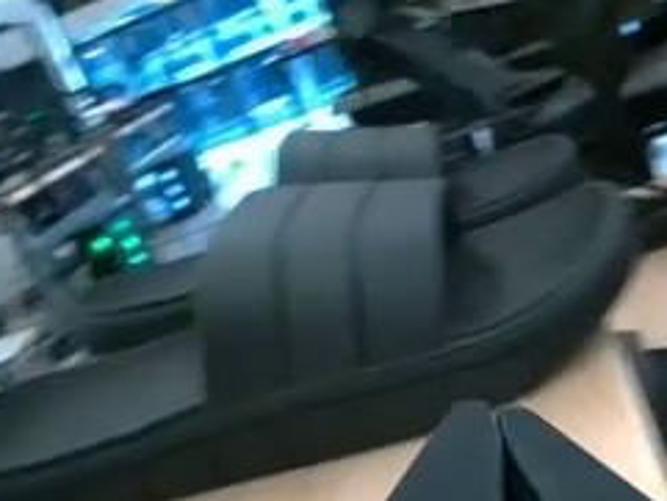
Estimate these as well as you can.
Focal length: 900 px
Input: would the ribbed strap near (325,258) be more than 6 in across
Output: no
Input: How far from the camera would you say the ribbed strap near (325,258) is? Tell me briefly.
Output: About 10.6 in from the camera.
